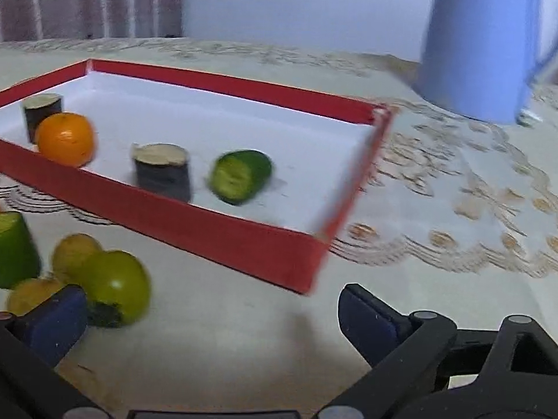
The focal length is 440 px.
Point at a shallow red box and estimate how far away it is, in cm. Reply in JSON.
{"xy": [326, 141], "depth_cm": 34.4}
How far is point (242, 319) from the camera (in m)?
0.19
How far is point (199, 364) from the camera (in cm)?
16.8
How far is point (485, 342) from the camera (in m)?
0.08
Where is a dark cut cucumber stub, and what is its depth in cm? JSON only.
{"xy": [241, 172], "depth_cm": 25.9}
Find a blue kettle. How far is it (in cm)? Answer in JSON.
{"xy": [480, 64], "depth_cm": 40.9}
